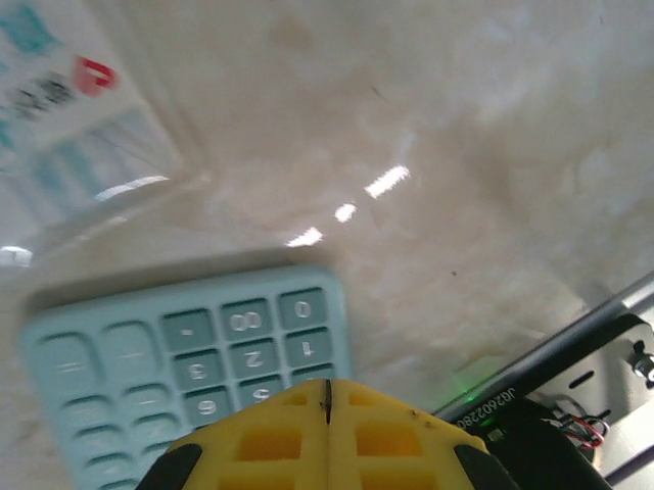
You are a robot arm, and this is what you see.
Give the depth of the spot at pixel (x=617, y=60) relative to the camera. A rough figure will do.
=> 6in.
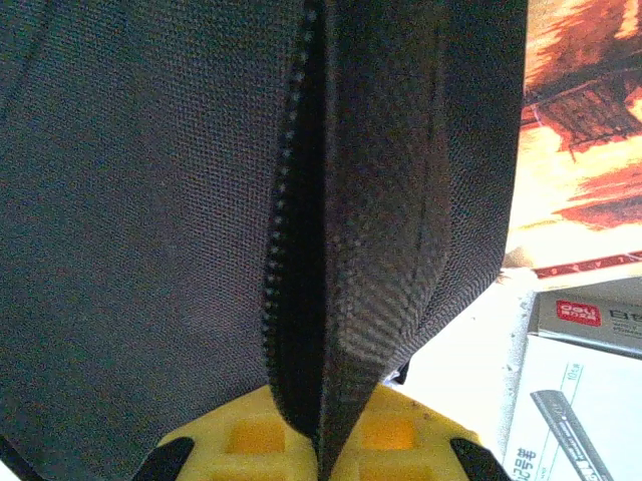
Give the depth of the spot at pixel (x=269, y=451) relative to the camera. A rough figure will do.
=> 3in.
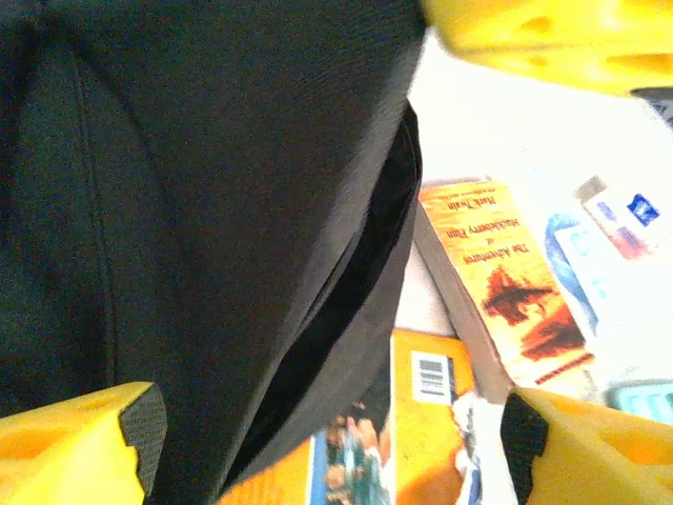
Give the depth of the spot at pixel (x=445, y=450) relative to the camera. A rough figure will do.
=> 11in.
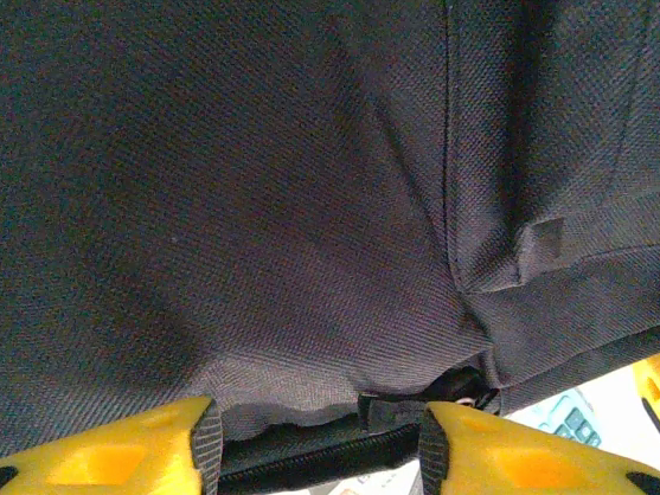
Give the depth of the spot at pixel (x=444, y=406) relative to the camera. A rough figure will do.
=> 3in.
